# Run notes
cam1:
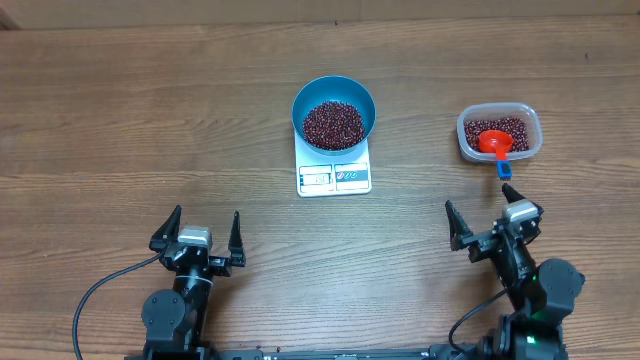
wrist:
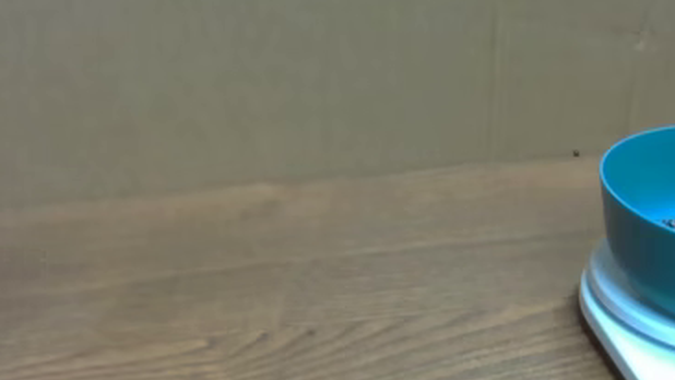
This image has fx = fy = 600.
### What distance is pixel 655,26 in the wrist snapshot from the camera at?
22.3 inches

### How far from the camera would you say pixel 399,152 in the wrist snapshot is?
24.5 inches

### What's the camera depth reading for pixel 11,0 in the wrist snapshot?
22.1 inches

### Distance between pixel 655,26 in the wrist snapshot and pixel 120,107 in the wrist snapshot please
20.5 inches

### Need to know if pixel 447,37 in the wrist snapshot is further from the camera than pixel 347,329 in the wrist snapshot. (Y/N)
Y

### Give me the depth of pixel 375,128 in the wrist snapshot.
24.1 inches

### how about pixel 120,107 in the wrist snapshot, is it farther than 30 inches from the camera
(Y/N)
N

